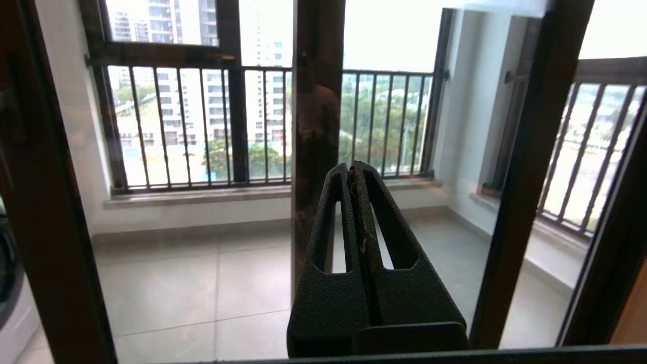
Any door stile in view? Yes
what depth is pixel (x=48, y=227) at 46.2 cm
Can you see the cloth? No
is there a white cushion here No
